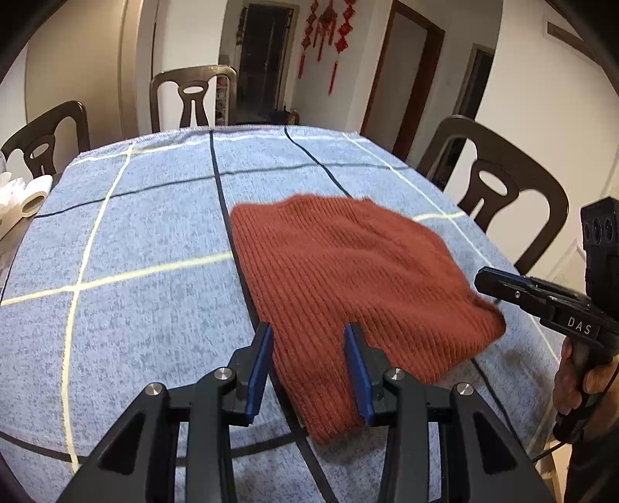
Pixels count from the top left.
What is the depth value of the surface at column 438, row 394, in m? Return JSON. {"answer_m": 0.068}
Can you see whether the surface at column 178, row 166 or the surface at column 365, row 119 is farther from the camera? Return JSON. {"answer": "surface at column 365, row 119"}
I'd like the distance from the camera to the surface at column 146, row 266. Measure in m. Return JSON. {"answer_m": 0.180}
How far away does the surface at column 247, row 64 sit from the point where this was shot, in m? Return JSON. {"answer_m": 2.516}
